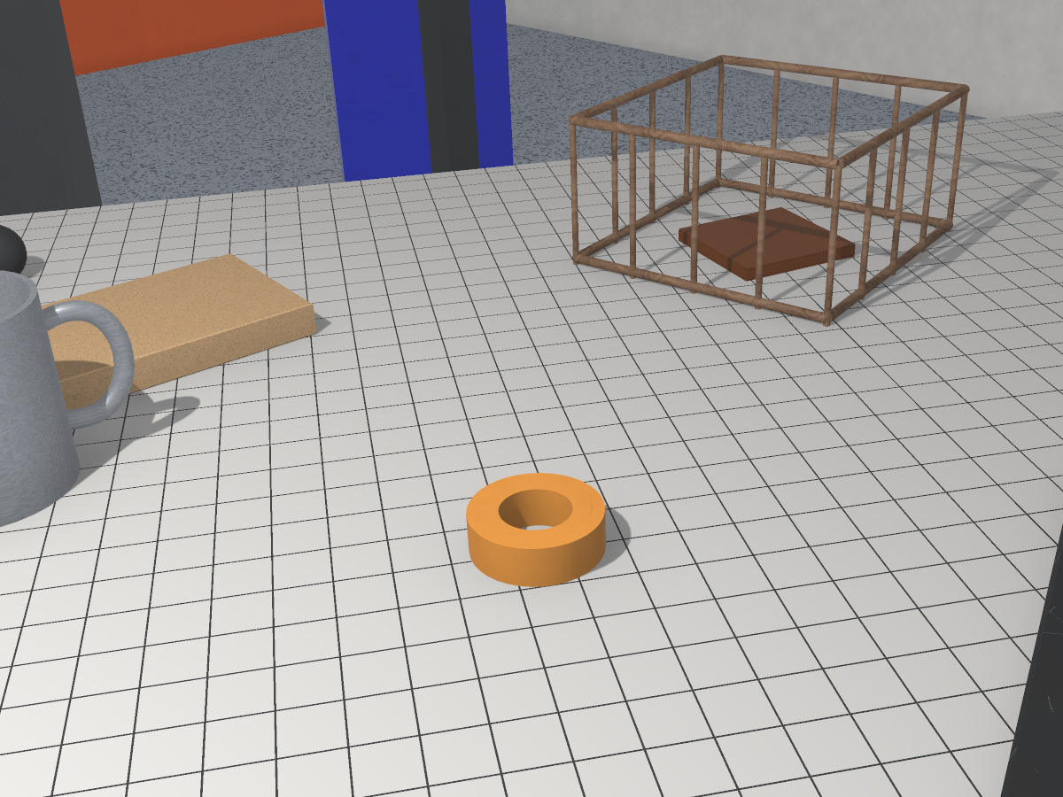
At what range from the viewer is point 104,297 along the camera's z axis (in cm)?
76.8

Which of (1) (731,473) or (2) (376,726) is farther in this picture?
(1) (731,473)

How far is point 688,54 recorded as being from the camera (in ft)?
12.993

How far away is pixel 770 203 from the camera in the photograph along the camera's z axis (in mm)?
928

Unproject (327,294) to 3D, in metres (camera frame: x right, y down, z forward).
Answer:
(-0.131, -0.067, 0.810)

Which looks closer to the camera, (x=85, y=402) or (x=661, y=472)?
(x=661, y=472)

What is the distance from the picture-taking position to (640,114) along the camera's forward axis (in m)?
3.426

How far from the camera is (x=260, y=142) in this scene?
334.3 cm

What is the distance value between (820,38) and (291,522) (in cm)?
330.8

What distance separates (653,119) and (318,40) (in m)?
3.823

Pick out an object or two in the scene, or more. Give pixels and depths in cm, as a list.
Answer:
- mug (38, 398): 58.0 cm

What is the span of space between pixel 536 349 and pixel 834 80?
31.6cm

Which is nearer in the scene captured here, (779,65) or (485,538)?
(485,538)

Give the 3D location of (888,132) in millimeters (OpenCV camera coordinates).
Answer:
(207, -154, 733)

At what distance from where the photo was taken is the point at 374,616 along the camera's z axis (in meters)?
0.512

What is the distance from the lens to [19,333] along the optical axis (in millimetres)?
563

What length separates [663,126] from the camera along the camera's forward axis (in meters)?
3.319

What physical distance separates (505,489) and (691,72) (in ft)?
1.450
